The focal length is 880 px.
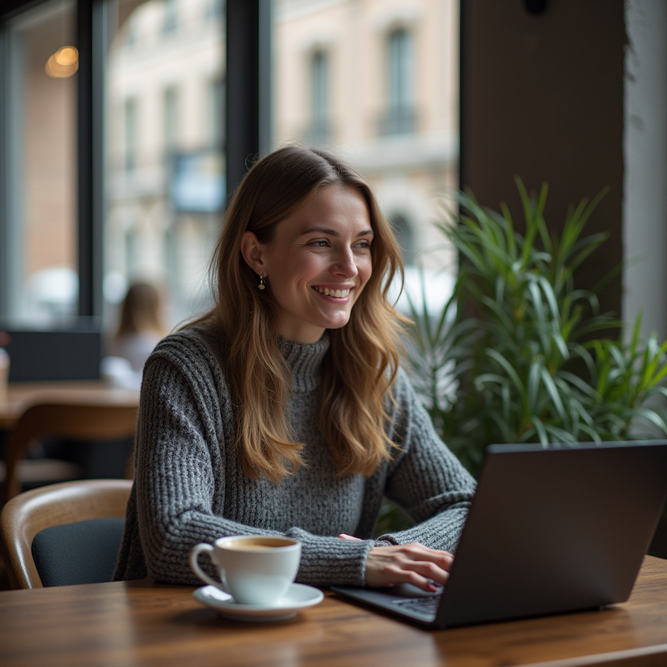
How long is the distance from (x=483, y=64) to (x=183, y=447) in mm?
1897

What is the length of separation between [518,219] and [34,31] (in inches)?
214

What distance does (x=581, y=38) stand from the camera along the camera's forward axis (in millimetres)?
2424

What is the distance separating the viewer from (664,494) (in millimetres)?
1058

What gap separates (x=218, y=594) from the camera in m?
1.04

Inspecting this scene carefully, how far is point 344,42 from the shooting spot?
11516mm

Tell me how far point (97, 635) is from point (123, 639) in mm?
32

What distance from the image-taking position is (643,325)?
2.37 metres

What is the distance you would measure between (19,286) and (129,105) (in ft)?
16.2

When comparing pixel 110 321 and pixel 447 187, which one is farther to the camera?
pixel 110 321

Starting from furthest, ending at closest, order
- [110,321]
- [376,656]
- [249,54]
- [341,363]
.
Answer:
[110,321] > [249,54] > [341,363] > [376,656]

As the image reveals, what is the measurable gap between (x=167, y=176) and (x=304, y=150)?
278 inches

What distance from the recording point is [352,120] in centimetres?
1289

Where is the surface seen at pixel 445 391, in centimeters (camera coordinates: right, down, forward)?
(31, 16, 239)

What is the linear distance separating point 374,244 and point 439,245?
0.89 metres

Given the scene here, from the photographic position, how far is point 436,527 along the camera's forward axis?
4.66 feet

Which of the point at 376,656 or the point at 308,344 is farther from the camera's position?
the point at 308,344

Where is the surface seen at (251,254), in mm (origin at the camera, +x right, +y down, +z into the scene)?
(-149, -144, 1591)

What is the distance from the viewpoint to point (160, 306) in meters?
4.47

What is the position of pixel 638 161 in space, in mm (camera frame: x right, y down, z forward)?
(811, -457, 2336)

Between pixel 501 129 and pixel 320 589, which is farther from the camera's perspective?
pixel 501 129

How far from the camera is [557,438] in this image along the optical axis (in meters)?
2.10

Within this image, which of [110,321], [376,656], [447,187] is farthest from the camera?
[110,321]
